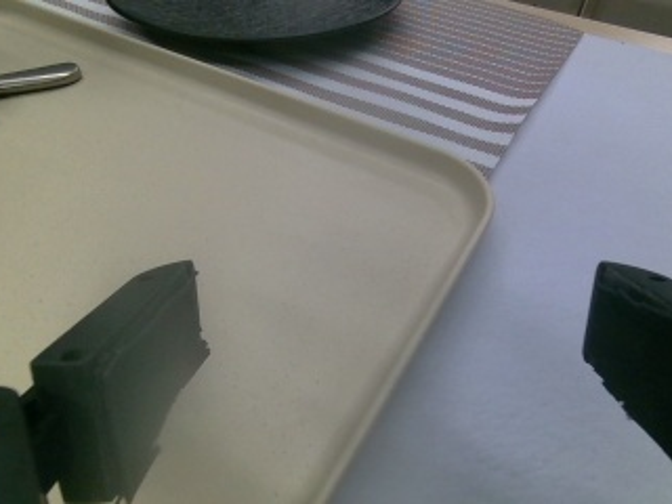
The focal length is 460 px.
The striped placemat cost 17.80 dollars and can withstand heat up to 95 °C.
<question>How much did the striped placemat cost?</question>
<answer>17.80 dollars</answer>
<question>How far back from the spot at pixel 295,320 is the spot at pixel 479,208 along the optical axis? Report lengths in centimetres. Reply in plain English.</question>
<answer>2.6 centimeters behind.</answer>
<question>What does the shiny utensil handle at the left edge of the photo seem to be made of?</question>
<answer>It seems to be made of metal.</answer>
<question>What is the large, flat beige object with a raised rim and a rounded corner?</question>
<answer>It is a tray.</answer>
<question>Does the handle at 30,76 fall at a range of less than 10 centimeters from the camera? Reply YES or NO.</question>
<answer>NO.</answer>
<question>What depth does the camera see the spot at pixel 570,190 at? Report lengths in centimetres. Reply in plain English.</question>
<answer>21.1 centimeters.</answer>
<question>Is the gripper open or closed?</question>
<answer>It is open.</answer>
